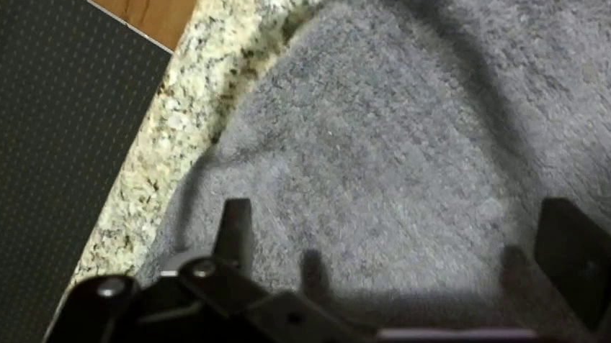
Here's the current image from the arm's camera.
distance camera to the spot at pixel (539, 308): 30.3cm
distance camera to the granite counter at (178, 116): 33.1cm
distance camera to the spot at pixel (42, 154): 136.6cm
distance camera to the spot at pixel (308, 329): 8.9cm
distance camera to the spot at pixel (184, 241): 34.9cm
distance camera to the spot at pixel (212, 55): 31.6cm
